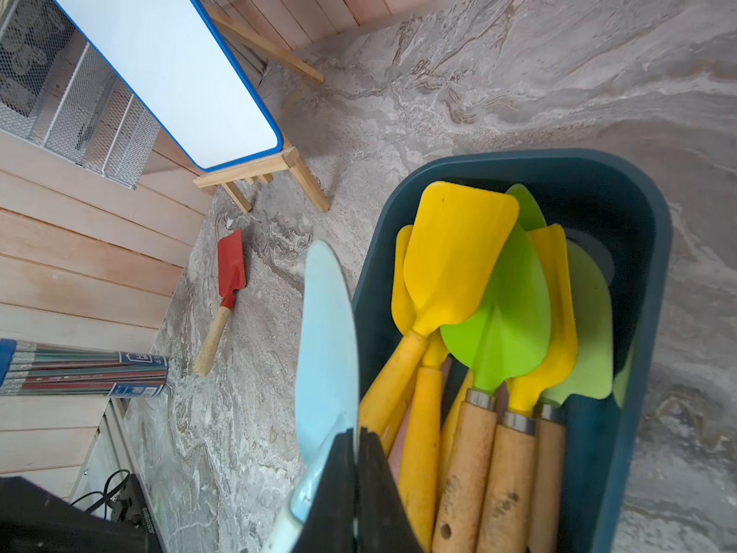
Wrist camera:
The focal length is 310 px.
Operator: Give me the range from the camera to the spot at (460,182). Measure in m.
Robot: ~0.233 m
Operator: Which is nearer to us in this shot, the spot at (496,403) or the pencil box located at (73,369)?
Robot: The spot at (496,403)
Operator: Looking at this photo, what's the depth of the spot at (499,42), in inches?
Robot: ~11.9 in
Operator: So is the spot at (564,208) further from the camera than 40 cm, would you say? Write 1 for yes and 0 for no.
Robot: 0
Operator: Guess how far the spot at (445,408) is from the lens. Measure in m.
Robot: ~0.230 m
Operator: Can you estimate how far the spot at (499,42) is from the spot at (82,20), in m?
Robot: ~0.439 m
